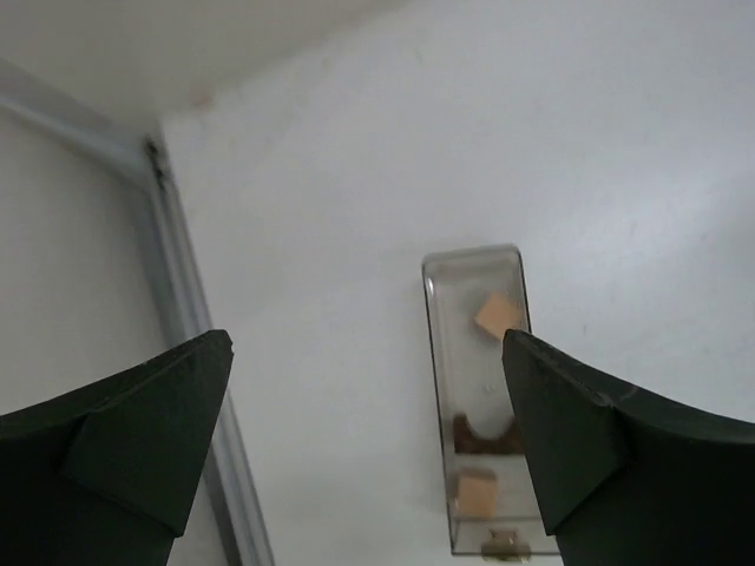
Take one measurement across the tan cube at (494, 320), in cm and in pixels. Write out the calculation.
Actual size: about 3.3 cm
Endpoints: (487, 332), (509, 301)
Size in pixels = sqrt((509 - 487)^2 + (332 - 301)^2) = 38 px
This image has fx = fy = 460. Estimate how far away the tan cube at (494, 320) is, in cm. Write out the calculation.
Depth = focal length * actual size / size in pixels = 460 * 3.3 / 38 = 39.9 cm
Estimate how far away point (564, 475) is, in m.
0.097
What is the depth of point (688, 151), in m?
0.386
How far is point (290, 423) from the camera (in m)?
0.439
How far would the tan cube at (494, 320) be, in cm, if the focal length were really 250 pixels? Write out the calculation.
Depth = focal length * actual size / size in pixels = 250 * 3.3 / 38 = 21.7 cm
